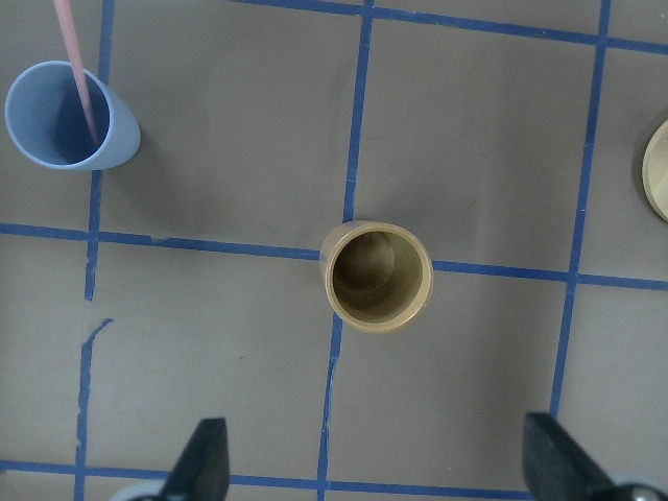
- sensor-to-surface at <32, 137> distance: 381 millimetres.
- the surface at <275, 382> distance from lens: 493 millimetres.
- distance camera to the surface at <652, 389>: 519 millimetres.
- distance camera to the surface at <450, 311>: 496 millimetres.
